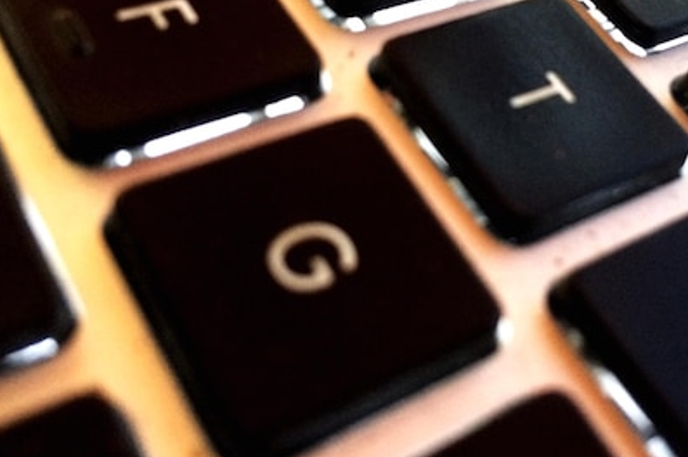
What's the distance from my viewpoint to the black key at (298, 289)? 2.9 inches
